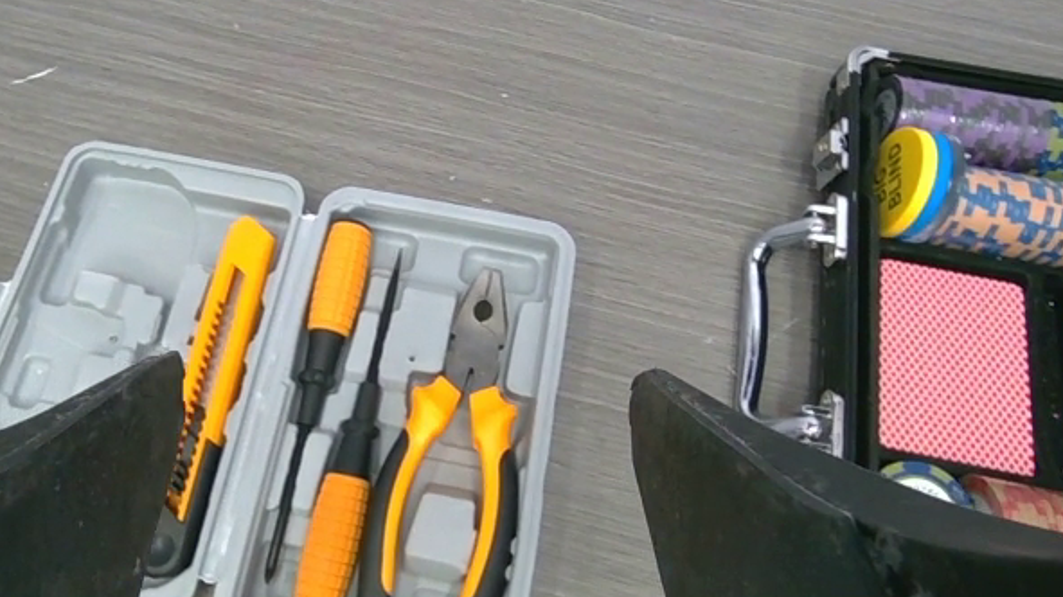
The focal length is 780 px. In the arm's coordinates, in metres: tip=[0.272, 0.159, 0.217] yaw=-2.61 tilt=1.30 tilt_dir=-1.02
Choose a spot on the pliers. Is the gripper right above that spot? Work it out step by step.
Pliers: at (479, 328)
Going straight down, the gripper lands at: (425, 517)
Gap right in the picture ~ 0.023 m
Gap up in the picture ~ 0.081 m
Picture right, in the arm's axes = (cos(yaw), sin(yaw)) = (cos(-2.61), sin(-2.61)) = (-0.862, -0.507)
Picture up, in the arm's axes = (-sin(yaw), cos(yaw)) = (0.507, -0.862)
Move = gap right * picture right + gap up * picture up = 0.023 * (-0.862, -0.507) + 0.081 * (0.507, -0.862) = (0.021, -0.081) m
Target = tip + move = (0.272, 0.159) + (0.021, -0.081) = (0.293, 0.078) m
Length of the move = sqrt(0.021**2 + (-0.081)**2) = 0.084 m
Lined up (within 0.02 m)? 0.084 >= 0.02, so no
